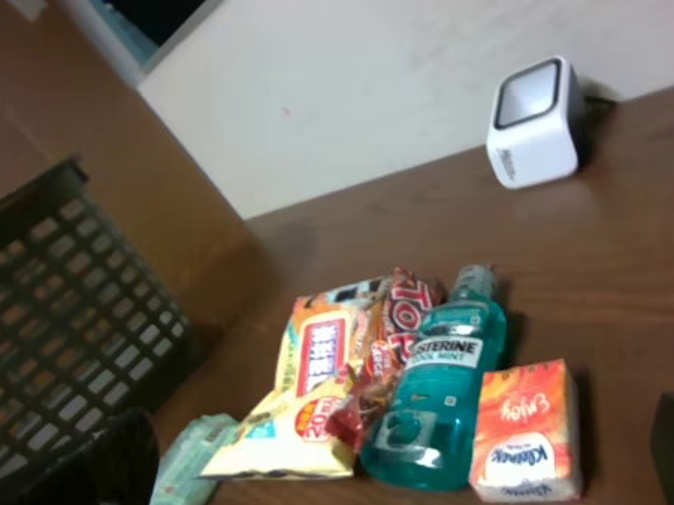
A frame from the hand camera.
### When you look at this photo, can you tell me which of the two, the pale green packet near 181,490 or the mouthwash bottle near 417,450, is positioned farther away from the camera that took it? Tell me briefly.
The pale green packet, by depth.

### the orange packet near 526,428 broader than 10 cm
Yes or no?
no

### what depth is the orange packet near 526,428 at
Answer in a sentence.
Its depth is about 25.3 cm.

